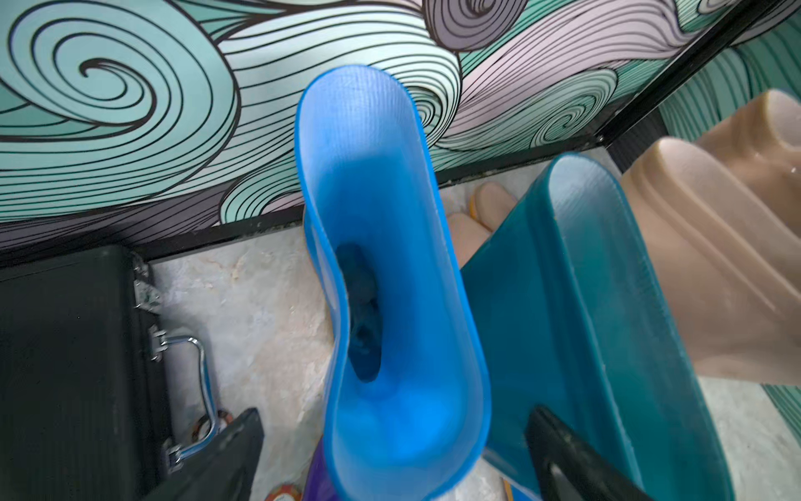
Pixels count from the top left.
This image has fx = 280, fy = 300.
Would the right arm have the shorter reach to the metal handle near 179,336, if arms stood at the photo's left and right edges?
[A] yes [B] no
[B]
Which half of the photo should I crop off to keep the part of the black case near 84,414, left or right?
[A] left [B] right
[B]
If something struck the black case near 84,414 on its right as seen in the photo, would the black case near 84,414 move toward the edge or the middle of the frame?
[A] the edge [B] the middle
[A]
